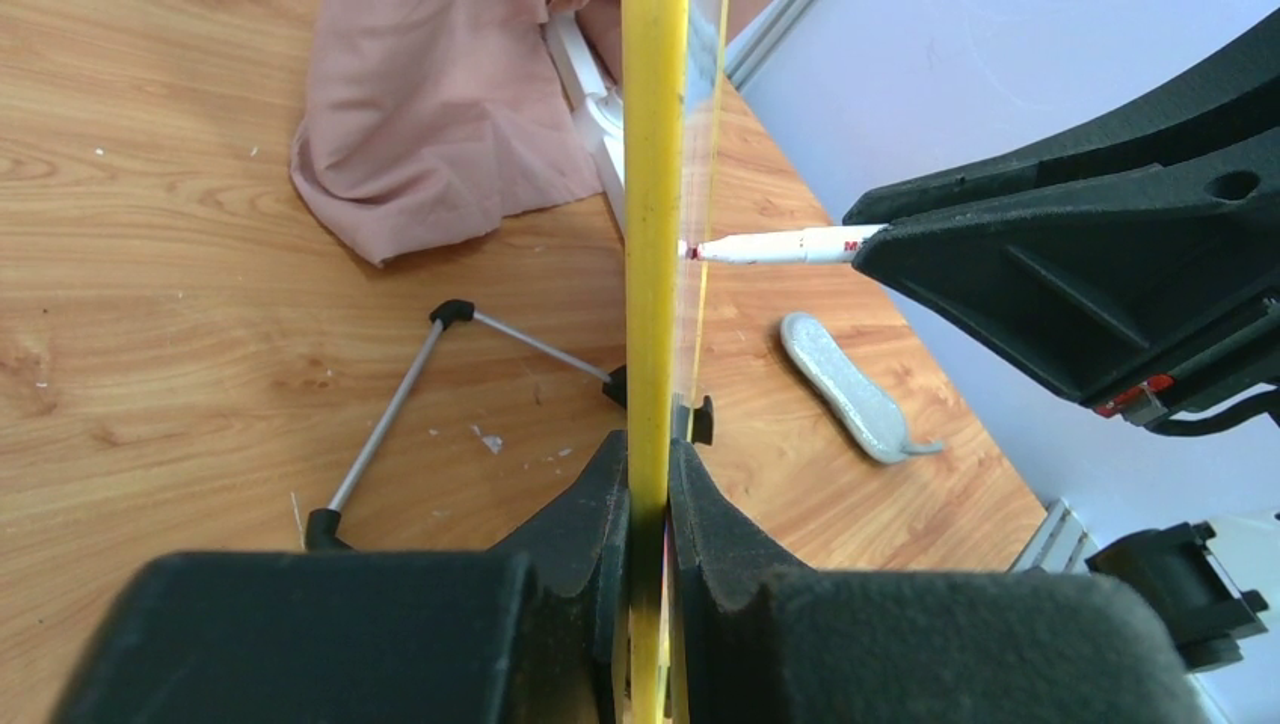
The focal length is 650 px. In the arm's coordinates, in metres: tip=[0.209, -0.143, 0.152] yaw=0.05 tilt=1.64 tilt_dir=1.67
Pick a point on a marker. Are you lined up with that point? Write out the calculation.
Marker: pixel (824, 245)
Going straight down, the gripper lands at: (414, 656)
Gap right in the picture ≈ 0.026 m
Gap up in the picture ≈ 0.054 m
Picture right, in the arm's axes = (cos(yaw), sin(yaw)) = (cos(0.05), sin(0.05)) = (0.999, 0.050)
Picture up, in the arm's axes = (-sin(yaw), cos(yaw)) = (-0.050, 0.999)
Move = gap right × picture right + gap up × picture up = 0.026 × (0.999, 0.050) + 0.054 × (-0.050, 0.999) = (0.023, 0.055) m
Goal = tip + move = (0.209, -0.143) + (0.023, 0.055) = (0.232, -0.088) m
Distance to move = √(0.023² + 0.055²) = 0.060 m
Lined up (within 0.02 m)? 0.060 ≥ 0.02, so no
